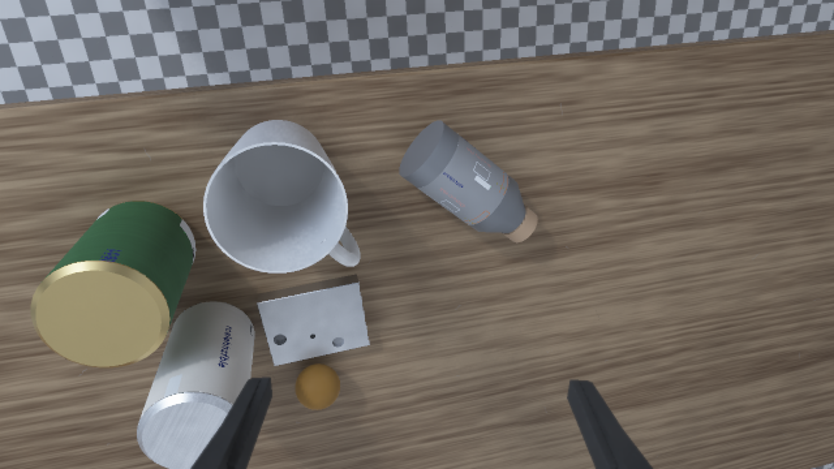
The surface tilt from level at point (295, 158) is 0 deg.
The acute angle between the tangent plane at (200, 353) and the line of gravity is 0 deg.
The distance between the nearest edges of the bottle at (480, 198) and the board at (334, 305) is 4 inches.
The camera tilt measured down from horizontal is 63 deg.
